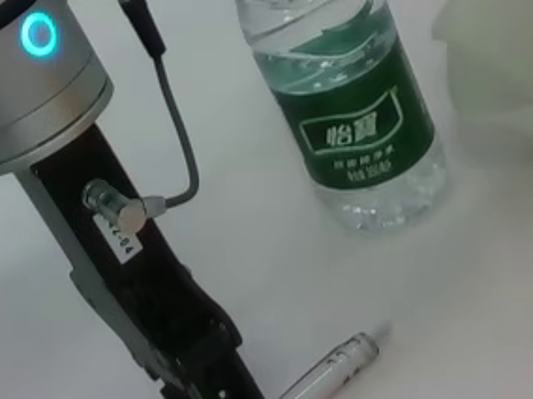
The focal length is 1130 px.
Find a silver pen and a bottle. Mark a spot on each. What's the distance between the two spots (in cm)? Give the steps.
Silver pen: at (359, 353), depth: about 44.3 cm
Bottle: at (316, 21), depth: about 45.5 cm
Gap across the image: about 13.1 cm
Depth gap = 45.5 - 44.3 = 1.2 cm
Total distance = sqrt(gap across the image^2 + depth gap^2) = sqrt(13.1^2 + 1.2^2) = 13.2 cm
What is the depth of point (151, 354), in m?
0.38
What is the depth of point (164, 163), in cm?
63.4
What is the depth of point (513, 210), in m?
0.48
